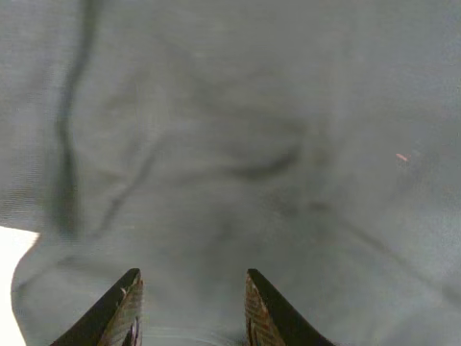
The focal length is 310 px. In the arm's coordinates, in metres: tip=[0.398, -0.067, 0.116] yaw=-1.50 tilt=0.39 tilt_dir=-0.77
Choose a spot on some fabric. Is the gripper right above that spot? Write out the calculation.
Fabric: pixel (213, 138)
Spot straight below the gripper: (140, 187)
Gap right in the picture ≈ 0.053 m
Gap up in the picture ≈ 0.031 m
Picture right, in the arm's axes = (cos(yaw), sin(yaw)) = (cos(-1.50), sin(-1.50)) = (0.071, -0.997)
Picture up, in the arm's axes = (-sin(yaw), cos(yaw)) = (0.997, 0.071)
Move = gap right · picture right + gap up · picture up = 0.053 · (0.071, -0.997) + 0.031 · (0.997, 0.071) = (0.035, -0.051) m
New position = tip + move = (0.398, -0.067) + (0.035, -0.051) = (0.433, -0.118) m
Length of the move = √(0.035² + (-0.051)²) = 0.062 m
Lined up (within 0.02 m)? 0.062 ≥ 0.02, so no
